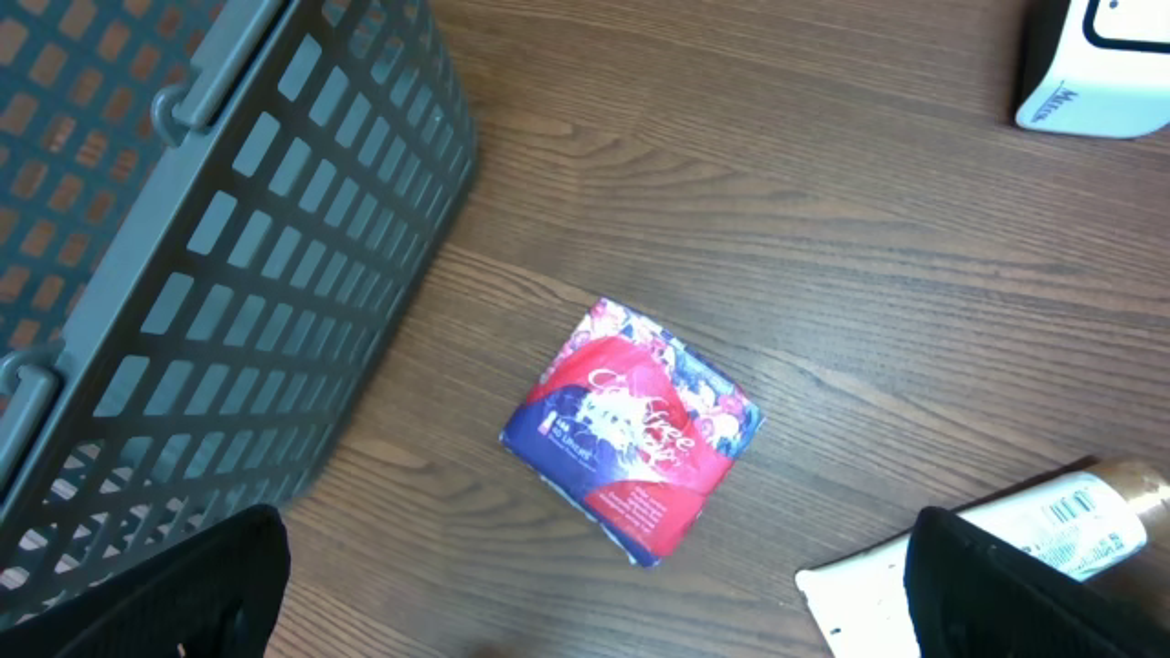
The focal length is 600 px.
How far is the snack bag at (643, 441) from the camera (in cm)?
38.0
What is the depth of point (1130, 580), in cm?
36.8
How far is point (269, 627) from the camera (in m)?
0.084
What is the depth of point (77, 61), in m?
0.393
